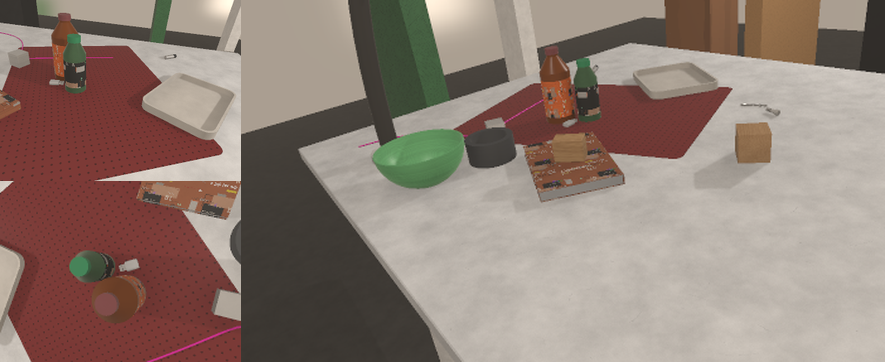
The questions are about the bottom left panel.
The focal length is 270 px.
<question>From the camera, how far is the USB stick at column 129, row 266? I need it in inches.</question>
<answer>approx. 20.0 inches</answer>
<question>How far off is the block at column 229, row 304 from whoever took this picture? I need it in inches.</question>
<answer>approx. 17.8 inches</answer>
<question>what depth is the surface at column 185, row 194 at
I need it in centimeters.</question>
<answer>approx. 48.0 centimeters</answer>
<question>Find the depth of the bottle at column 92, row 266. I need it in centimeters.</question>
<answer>approx. 40.9 centimeters</answer>
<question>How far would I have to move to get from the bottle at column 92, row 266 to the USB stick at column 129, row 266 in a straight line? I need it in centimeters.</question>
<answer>approx. 11.5 centimeters</answer>
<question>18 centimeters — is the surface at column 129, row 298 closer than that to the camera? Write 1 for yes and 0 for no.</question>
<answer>0</answer>
